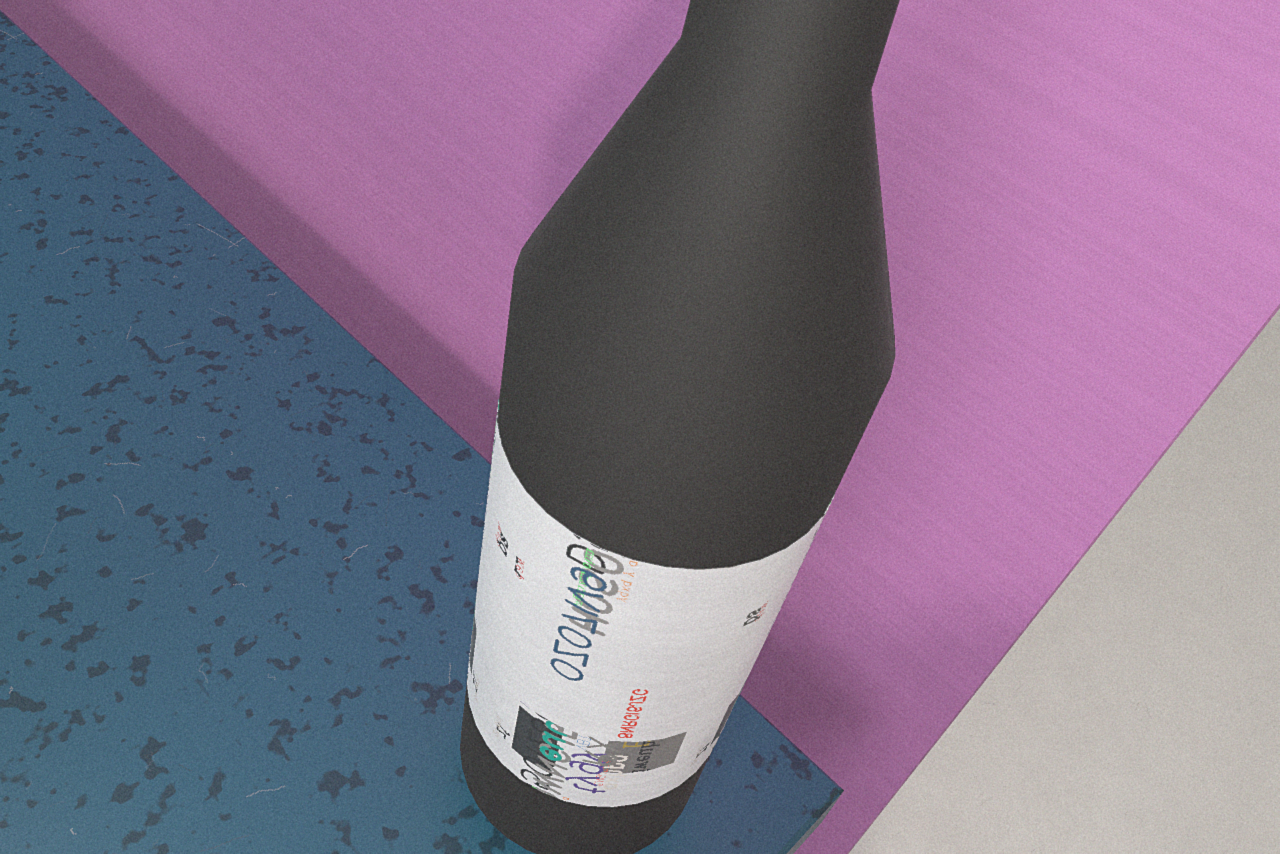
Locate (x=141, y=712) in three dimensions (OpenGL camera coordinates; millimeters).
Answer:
(-150, -86, -330)

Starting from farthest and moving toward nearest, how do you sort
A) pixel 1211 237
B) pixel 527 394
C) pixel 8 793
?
pixel 8 793 → pixel 1211 237 → pixel 527 394

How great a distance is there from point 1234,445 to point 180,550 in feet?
5.714

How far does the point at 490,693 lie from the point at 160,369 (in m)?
0.222

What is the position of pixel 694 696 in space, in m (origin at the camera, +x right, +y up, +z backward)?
(0.013, -0.063, -0.257)

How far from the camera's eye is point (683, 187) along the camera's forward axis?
173 millimetres

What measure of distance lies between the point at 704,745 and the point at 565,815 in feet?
0.145

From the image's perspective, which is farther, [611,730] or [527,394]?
[611,730]

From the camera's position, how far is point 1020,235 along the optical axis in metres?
0.293

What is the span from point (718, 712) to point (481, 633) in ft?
0.207

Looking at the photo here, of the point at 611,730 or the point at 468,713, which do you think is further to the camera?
the point at 468,713

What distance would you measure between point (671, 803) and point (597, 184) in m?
0.194

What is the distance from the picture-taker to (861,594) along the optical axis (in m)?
0.404

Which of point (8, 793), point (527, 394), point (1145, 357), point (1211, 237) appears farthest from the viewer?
point (8, 793)

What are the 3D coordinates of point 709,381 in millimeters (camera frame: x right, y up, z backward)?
(12, 8, -183)

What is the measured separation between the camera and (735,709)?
36.6 cm

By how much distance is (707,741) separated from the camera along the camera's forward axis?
0.949 ft

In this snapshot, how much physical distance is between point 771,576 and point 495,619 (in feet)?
0.235

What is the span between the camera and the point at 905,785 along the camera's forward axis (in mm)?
1226

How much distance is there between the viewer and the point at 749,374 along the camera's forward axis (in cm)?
18.3

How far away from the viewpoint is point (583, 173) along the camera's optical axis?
195 millimetres

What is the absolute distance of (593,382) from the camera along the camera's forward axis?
0.189m
